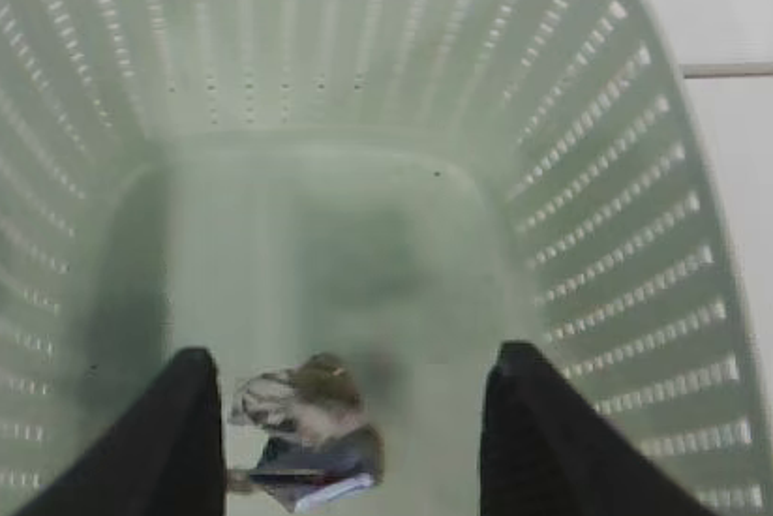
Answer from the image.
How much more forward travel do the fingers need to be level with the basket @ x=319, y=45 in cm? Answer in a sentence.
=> Along the gripper's pointing direction, the basket lies ahead of the fingertips by 13 cm.
